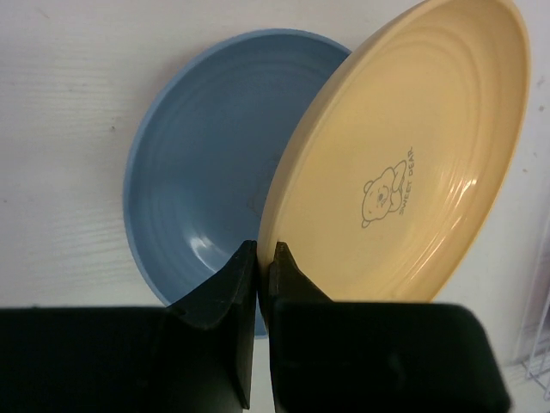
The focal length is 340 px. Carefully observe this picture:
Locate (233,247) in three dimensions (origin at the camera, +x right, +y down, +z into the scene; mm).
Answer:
(-31, 26, 239)

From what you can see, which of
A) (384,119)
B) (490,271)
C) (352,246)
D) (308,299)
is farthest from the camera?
(490,271)

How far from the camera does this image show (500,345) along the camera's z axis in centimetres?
43.8

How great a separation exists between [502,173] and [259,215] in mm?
166

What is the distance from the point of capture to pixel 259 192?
0.233 m

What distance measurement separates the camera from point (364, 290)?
22.1 centimetres

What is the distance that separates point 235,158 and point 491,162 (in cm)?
16.9

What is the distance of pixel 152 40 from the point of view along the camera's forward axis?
0.645 feet

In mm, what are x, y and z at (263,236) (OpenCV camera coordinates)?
(-5, 9, 125)

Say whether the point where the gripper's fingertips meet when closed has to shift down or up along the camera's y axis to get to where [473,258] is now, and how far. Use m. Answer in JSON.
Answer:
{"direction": "down", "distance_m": 0.035}

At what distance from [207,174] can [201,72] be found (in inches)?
2.39

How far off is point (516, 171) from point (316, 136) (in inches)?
12.98

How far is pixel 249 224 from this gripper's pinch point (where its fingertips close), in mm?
90

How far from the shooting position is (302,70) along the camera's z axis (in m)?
0.210

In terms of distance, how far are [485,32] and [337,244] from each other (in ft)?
0.419

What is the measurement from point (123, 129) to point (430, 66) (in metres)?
0.176

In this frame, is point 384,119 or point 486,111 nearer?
point 384,119

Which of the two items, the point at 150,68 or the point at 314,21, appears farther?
the point at 314,21

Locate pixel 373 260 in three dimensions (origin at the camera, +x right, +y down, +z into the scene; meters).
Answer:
(0.062, 0.032, 0.216)

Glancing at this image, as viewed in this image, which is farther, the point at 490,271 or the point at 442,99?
the point at 490,271

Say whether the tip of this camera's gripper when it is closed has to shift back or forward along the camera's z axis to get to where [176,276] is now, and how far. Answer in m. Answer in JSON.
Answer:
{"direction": "forward", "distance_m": 0.062}

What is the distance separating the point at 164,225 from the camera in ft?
0.674

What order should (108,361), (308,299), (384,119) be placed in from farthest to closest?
(384,119) > (308,299) > (108,361)

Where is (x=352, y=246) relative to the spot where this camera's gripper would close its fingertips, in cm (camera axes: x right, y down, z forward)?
(5.0, 0.4, 4.7)

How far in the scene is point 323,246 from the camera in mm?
177

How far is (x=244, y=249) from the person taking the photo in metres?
0.129

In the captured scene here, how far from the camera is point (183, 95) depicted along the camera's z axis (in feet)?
0.605
